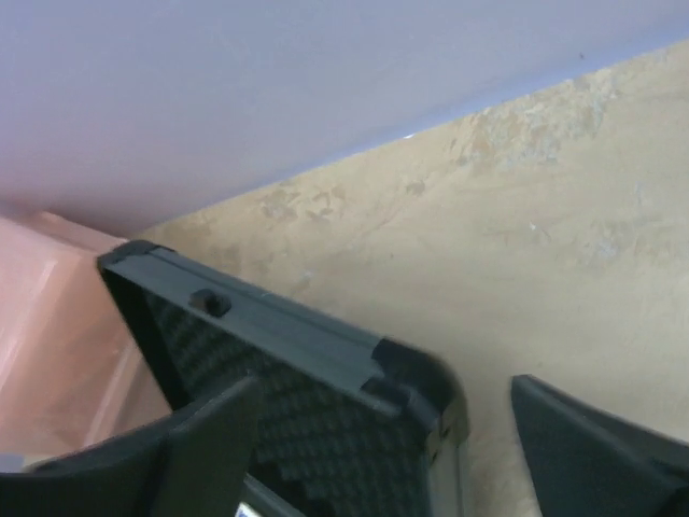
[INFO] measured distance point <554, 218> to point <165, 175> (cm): 49.1
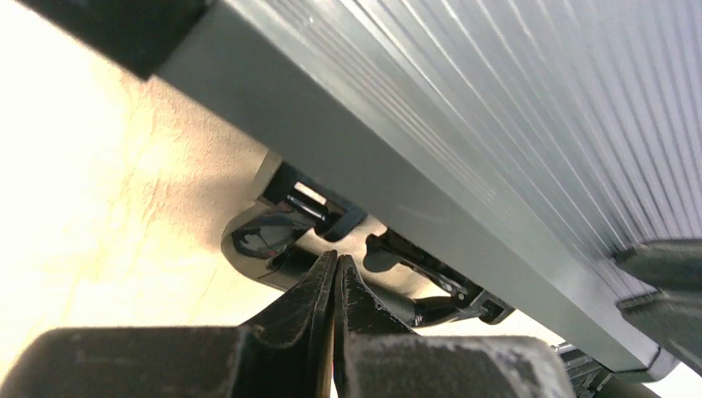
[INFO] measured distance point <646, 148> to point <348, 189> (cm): 8.3
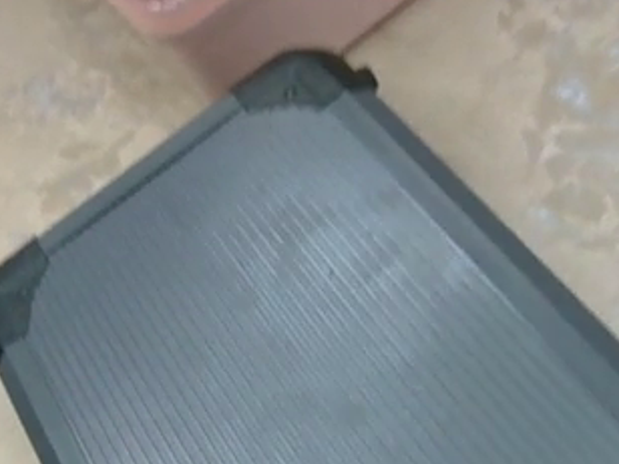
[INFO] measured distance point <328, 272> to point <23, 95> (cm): 33.4
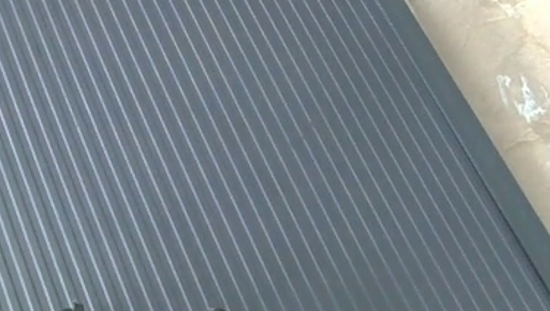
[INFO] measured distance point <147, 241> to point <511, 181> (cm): 13.5
